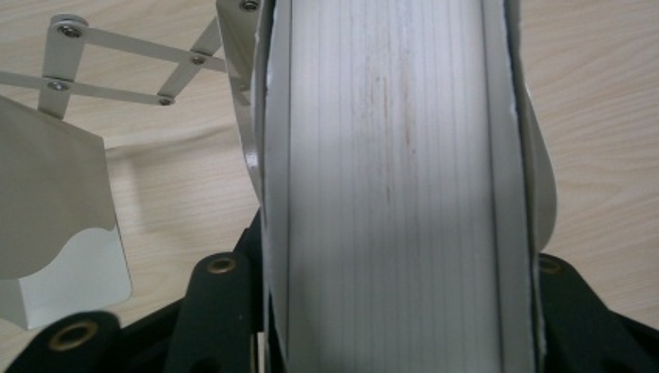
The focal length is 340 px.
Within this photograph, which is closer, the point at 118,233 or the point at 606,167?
the point at 118,233

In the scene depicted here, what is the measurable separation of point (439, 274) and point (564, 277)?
0.033 metres

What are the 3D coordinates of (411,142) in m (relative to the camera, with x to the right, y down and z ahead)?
(0.015, -0.008, 0.064)

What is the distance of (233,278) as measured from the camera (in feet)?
0.238

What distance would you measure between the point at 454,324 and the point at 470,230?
17 millimetres

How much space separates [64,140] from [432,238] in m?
0.258

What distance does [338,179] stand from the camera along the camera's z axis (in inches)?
2.55

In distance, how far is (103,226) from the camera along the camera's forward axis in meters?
0.245

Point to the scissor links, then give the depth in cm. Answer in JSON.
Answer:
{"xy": [117, 70], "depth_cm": 29.7}

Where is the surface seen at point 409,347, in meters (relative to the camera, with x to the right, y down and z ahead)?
(0.015, 0.029, 0.062)

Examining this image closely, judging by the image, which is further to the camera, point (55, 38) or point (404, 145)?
point (55, 38)

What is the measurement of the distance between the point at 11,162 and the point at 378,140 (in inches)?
8.44

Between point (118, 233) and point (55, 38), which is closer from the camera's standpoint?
point (55, 38)

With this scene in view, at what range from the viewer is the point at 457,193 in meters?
0.062

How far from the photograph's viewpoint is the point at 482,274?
0.200 ft

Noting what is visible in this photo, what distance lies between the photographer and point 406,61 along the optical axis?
0.215ft

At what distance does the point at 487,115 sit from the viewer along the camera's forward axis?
0.206 feet

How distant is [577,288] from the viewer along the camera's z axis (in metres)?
0.069
